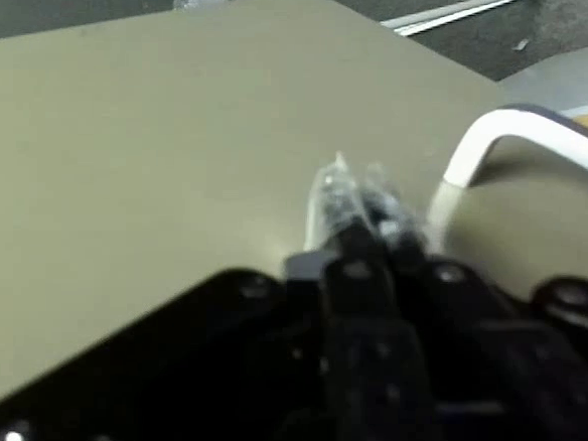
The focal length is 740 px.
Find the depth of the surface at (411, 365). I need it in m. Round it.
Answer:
Around 0.10 meters
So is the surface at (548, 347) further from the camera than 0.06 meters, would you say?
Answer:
Yes
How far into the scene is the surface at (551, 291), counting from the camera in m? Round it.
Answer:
Around 0.13 meters
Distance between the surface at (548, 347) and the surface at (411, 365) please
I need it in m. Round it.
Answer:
Around 0.02 meters
